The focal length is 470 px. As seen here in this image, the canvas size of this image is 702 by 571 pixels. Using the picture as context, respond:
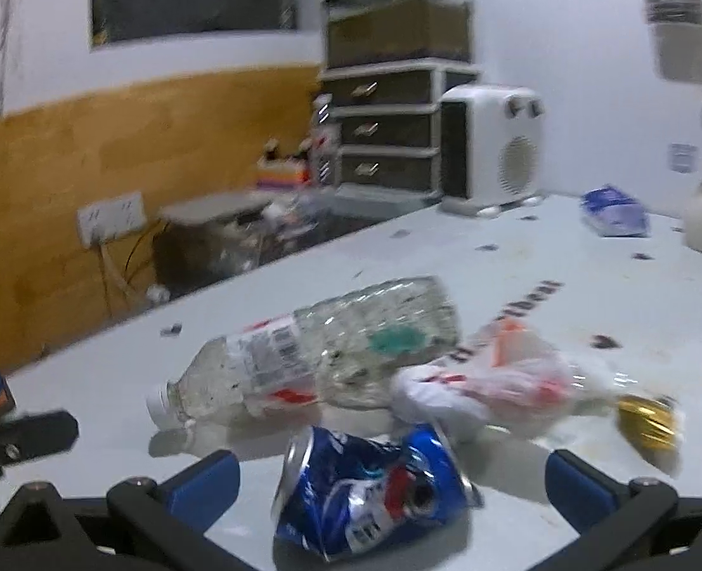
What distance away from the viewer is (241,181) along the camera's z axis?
1.253 meters

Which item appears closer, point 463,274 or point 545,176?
point 463,274

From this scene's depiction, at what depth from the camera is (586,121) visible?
860mm

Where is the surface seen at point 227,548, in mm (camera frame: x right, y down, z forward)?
(-73, 144, 229)

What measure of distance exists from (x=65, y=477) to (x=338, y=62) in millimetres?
1021

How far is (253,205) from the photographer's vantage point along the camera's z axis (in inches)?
39.29

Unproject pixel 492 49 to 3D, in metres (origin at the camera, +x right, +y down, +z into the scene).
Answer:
(0.308, -0.551, 0.957)

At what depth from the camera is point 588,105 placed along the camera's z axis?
0.844 m

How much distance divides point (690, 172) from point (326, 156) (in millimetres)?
789

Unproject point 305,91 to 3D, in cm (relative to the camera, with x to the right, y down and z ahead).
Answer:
(-14.4, -57.9, 132.1)

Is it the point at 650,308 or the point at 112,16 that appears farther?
the point at 112,16

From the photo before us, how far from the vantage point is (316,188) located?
1103 mm

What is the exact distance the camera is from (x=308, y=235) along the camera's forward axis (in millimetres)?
980

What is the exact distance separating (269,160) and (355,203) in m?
0.403

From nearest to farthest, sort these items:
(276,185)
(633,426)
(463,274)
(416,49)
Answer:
1. (633,426)
2. (463,274)
3. (416,49)
4. (276,185)

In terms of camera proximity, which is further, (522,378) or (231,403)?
(231,403)

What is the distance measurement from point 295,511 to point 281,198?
35.83 inches

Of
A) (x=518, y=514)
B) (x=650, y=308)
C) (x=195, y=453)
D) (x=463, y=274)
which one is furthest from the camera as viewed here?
(x=463, y=274)

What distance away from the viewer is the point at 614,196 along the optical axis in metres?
0.675

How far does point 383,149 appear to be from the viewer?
3.256ft

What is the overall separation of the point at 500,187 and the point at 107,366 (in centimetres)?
68.6

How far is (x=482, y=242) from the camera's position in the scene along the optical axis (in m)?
0.681

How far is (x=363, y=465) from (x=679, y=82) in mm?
904
